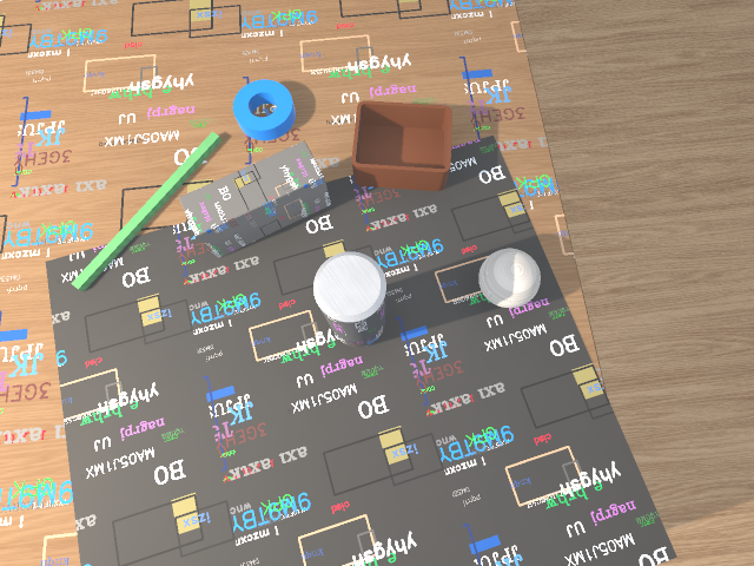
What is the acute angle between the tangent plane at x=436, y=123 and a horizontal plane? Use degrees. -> 89°
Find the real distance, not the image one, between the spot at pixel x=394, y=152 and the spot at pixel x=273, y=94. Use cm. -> 14.8 cm
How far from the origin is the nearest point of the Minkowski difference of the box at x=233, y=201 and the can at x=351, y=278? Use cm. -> 10.0 cm
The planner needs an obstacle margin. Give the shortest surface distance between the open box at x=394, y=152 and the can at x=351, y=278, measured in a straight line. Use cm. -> 12.1 cm
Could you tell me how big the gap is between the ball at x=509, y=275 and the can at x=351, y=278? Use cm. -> 9.4 cm
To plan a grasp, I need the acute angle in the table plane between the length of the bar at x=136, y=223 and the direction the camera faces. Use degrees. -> 38°
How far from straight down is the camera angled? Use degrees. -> 16°
